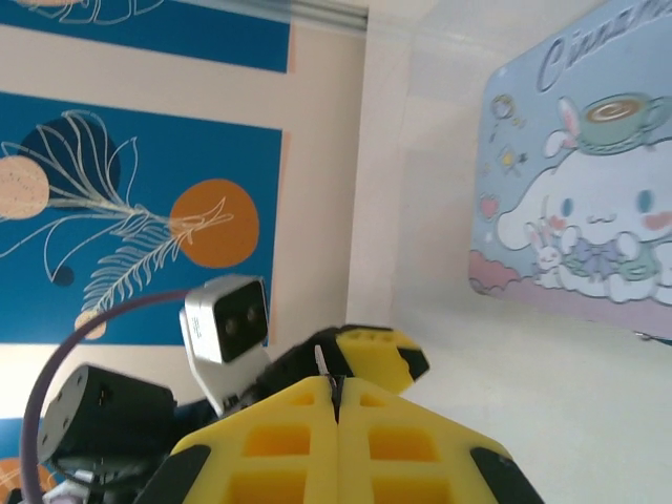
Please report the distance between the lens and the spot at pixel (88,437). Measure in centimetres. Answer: Around 23.6 cm
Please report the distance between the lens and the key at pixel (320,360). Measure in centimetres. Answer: Around 28.5 cm
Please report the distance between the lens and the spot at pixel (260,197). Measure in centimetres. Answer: Around 77.0 cm
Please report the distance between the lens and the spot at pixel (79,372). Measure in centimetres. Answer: Around 25.6 cm
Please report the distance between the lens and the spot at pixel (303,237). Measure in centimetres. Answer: Around 79.2 cm
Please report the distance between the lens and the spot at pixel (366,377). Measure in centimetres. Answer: Around 26.9 cm
